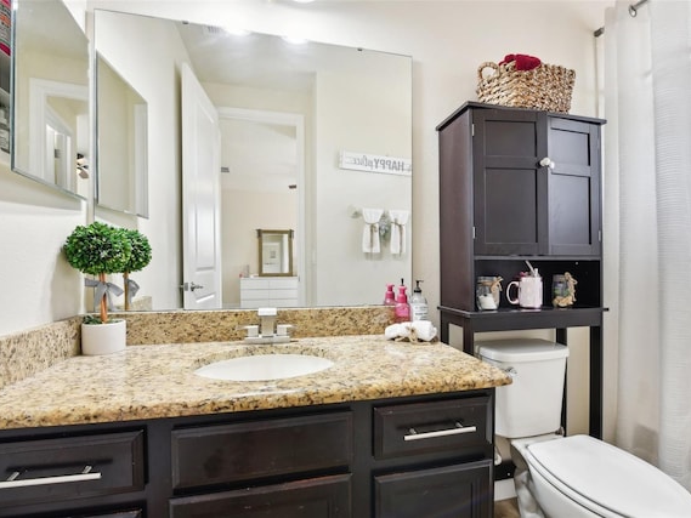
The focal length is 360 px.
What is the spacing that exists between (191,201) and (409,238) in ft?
3.02

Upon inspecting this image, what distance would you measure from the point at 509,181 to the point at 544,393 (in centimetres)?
88

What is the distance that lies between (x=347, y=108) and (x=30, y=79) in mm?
1044

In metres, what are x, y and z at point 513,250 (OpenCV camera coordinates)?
(0.66, -0.03, 1.43)

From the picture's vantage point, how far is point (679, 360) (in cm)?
137

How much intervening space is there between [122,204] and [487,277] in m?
1.52

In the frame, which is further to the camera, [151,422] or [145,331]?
[145,331]

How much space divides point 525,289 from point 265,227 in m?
1.11

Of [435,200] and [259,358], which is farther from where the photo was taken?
[435,200]

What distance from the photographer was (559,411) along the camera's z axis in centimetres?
153

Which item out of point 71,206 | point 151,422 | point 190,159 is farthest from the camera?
point 190,159

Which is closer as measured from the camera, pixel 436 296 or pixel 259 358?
pixel 259 358

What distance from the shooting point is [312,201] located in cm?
151

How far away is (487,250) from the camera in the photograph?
55.5 inches

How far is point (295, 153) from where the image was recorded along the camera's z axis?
1.49 metres

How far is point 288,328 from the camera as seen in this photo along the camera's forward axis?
4.48 feet

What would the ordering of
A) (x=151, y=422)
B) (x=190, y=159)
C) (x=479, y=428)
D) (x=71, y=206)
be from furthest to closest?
1. (x=190, y=159)
2. (x=71, y=206)
3. (x=479, y=428)
4. (x=151, y=422)

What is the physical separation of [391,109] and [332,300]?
0.87 m

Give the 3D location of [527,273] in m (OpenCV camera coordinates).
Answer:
(0.82, 0.07, 1.64)

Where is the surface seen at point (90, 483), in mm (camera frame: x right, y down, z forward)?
(-524, 462, 747)

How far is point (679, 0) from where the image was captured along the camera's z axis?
1.39 meters

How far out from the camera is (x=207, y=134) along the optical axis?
4.66 ft

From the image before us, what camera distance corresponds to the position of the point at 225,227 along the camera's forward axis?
1.43 m
